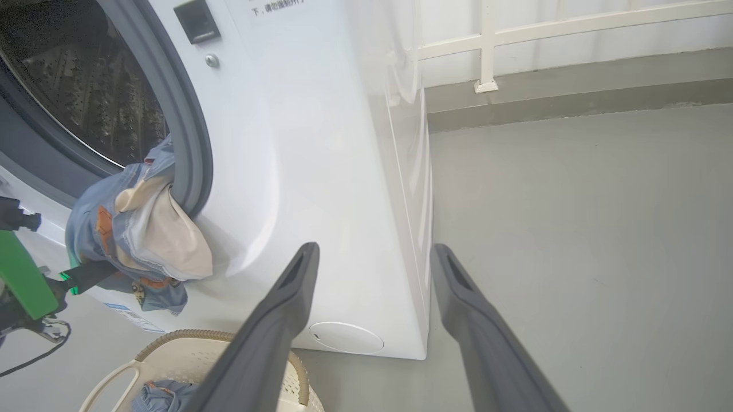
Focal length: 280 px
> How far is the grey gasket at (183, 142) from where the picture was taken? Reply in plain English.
About 230 mm.
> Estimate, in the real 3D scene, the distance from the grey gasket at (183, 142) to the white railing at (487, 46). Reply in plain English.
973 mm or so.
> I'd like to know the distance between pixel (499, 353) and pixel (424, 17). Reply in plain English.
1033 mm
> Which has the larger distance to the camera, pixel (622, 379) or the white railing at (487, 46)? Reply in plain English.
The white railing at (487, 46), it's more distant.
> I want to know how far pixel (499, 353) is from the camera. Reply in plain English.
Close to 62 mm.
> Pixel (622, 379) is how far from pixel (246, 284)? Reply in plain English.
Best guess: 493 mm.
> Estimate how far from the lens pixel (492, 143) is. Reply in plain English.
Looks like 837 mm.
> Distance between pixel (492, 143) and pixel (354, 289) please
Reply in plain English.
Around 737 mm, point to point.
